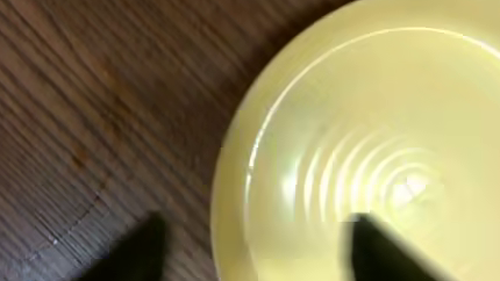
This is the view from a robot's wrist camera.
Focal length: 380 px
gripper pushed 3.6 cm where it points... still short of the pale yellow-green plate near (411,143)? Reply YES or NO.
YES
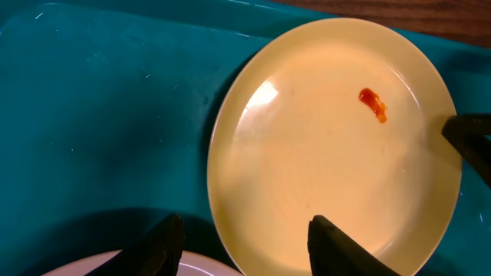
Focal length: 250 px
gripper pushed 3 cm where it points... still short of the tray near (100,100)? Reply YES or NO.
YES
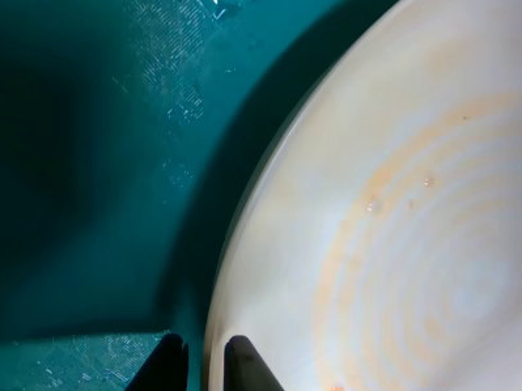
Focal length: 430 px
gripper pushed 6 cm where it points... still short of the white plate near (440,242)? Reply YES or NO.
NO
